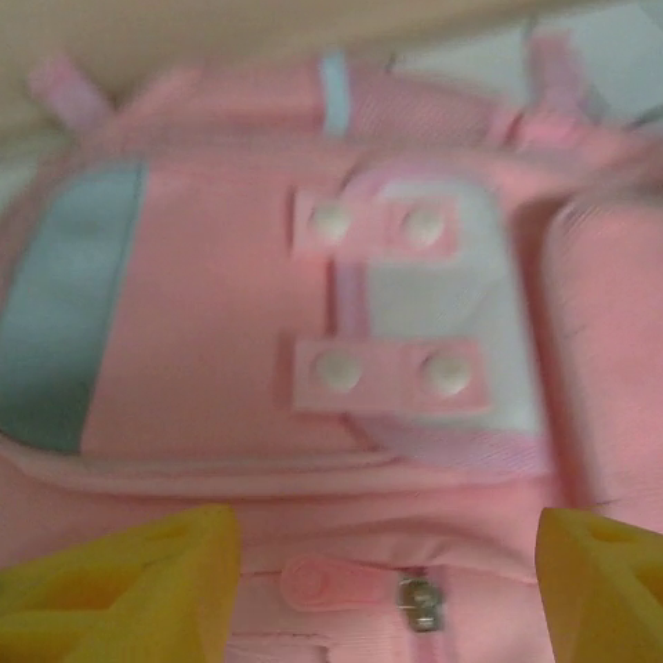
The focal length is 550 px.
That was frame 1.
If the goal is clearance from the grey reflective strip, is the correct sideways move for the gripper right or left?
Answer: Right.
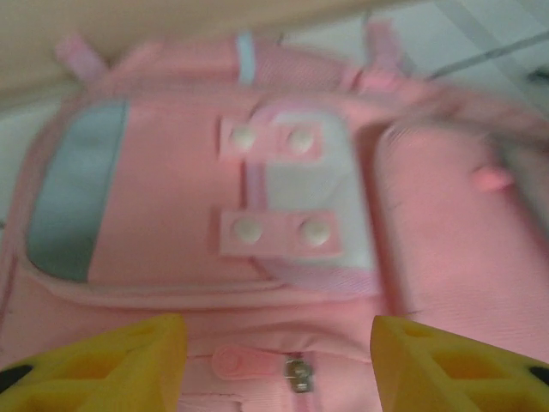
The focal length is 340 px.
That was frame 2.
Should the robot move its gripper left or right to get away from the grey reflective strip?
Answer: Right.
